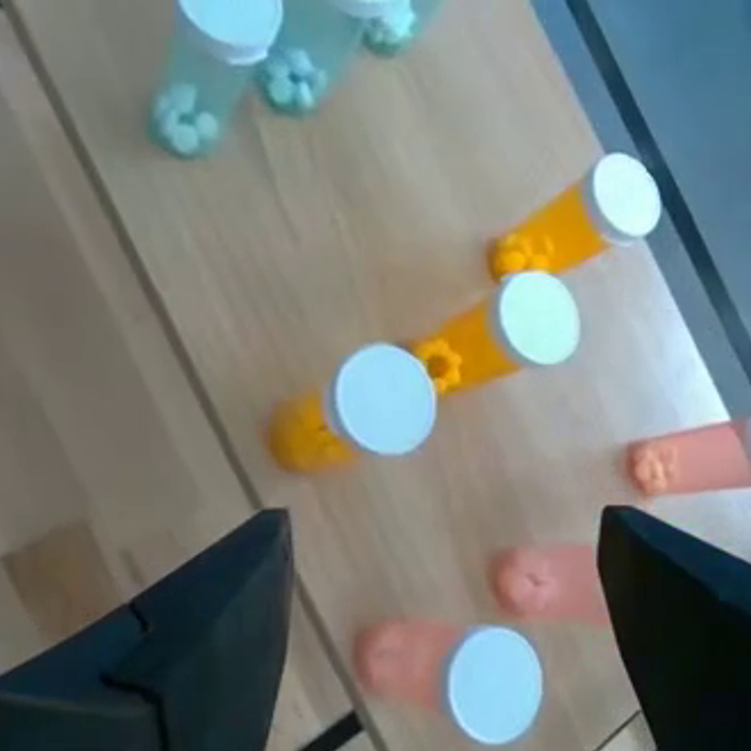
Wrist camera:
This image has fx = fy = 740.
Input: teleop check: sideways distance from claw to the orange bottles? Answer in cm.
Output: Around 1.2cm to the left.
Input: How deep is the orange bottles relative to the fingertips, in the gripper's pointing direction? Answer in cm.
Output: Around 6.8cm to go.
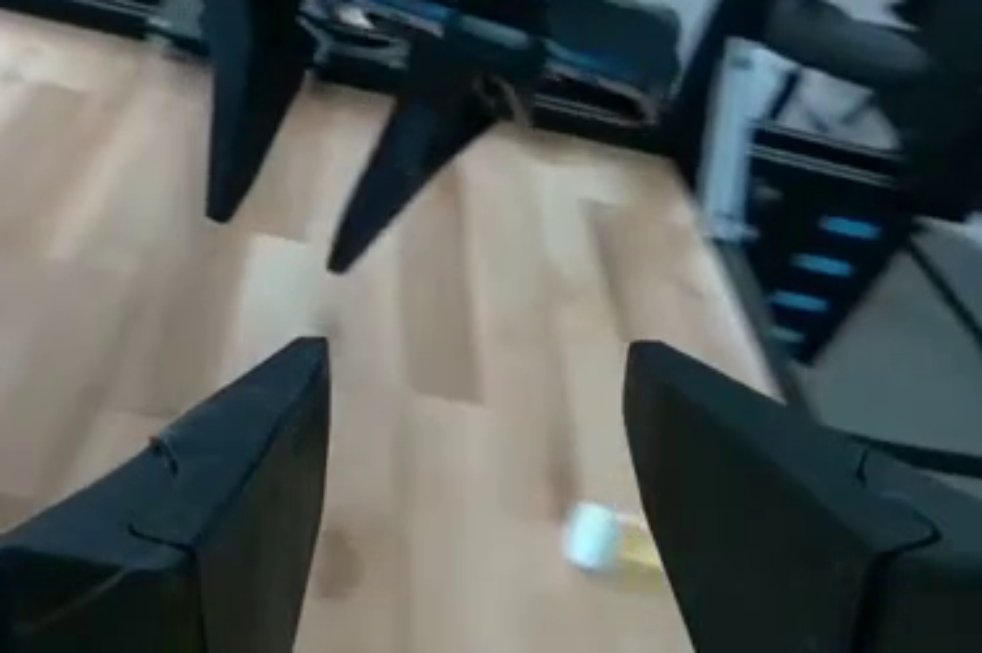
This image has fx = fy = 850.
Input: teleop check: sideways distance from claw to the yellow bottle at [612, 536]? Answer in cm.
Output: Around 7.6cm to the right.
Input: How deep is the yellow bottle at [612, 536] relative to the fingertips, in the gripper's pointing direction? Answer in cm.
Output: Around 20.7cm to go.
